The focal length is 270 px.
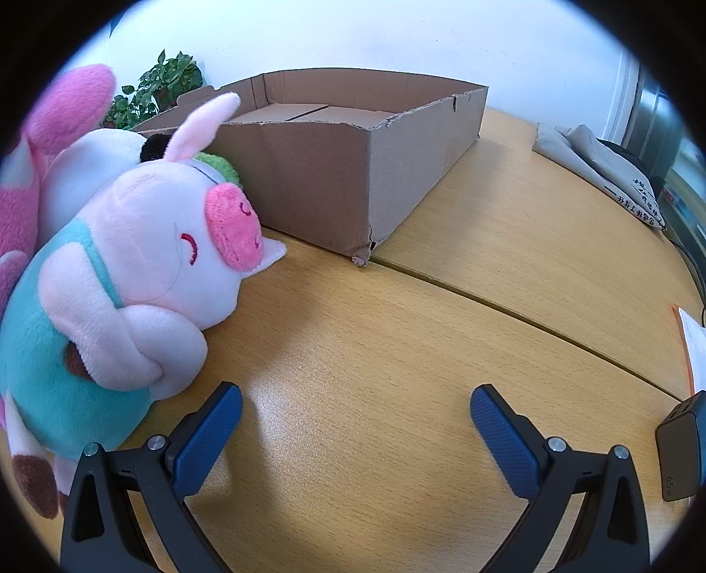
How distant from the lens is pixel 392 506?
0.084 m

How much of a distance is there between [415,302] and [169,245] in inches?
4.67

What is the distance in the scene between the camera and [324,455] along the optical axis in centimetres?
9.7

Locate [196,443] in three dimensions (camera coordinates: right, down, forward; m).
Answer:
(-0.049, 0.043, 0.066)

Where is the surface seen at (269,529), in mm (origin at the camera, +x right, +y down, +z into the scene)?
(-34, 89, 77)

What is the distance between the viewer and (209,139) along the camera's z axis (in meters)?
0.099

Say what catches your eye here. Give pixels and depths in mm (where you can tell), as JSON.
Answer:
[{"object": "white-and-pink plush", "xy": [64, 143]}, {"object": "wooden desk", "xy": [397, 353], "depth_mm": 125}]

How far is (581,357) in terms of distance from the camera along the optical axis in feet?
0.387

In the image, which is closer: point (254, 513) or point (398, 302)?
point (254, 513)

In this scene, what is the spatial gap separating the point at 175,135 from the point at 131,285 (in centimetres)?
7.5

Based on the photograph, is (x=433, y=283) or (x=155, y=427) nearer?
(x=155, y=427)

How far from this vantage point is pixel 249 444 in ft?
0.324

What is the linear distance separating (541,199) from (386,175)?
0.211m

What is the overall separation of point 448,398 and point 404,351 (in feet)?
0.100

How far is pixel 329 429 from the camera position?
104 mm

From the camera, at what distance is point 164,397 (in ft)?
0.325

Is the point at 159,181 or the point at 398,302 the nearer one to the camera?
the point at 159,181

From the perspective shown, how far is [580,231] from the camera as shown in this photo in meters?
0.195
